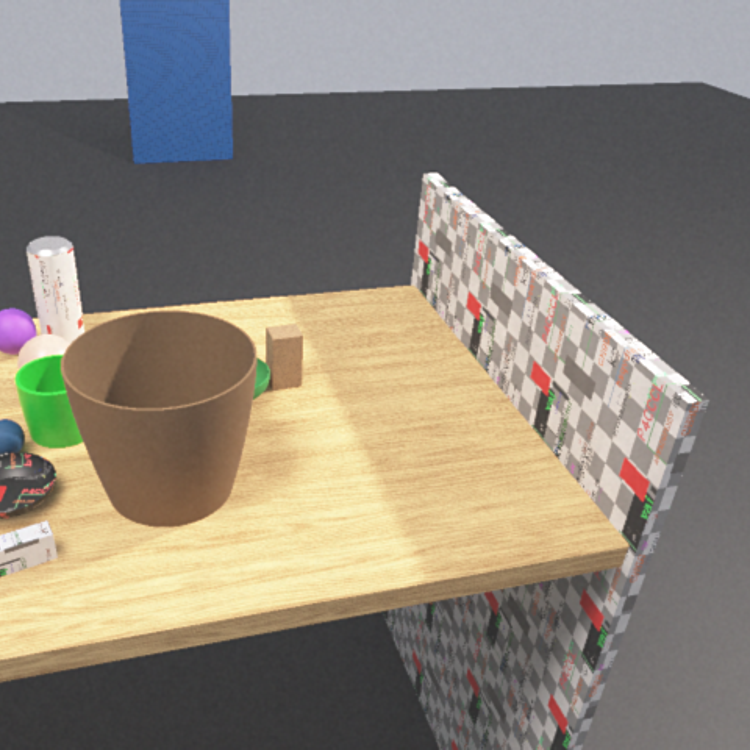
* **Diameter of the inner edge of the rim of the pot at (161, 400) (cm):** 16.8
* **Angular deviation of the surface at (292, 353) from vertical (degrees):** 0
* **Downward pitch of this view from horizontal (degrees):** 32
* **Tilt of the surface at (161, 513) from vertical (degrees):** 13
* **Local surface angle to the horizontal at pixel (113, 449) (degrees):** 82
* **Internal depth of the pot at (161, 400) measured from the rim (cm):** 14.3
